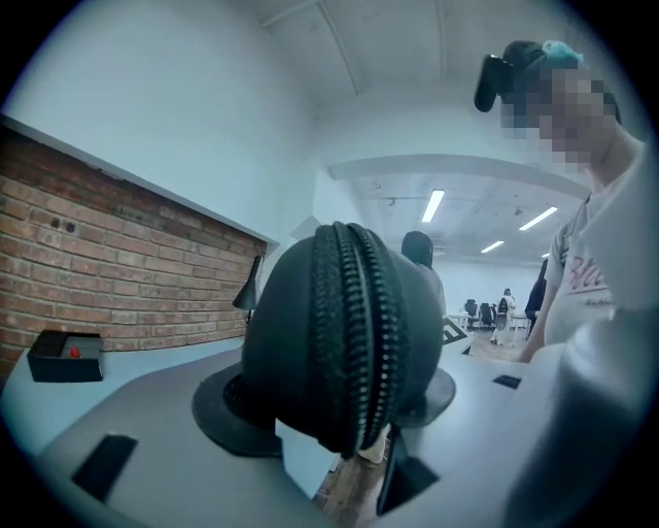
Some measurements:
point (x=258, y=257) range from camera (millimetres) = 798
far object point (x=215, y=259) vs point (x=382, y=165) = point (x=382, y=165)
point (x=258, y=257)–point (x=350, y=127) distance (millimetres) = 1459
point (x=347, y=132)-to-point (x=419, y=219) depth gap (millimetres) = 1708
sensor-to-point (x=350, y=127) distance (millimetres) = 1202
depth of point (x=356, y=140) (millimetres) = 1157
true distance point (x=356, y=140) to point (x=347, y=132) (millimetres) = 171
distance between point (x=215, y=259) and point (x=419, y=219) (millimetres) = 3462
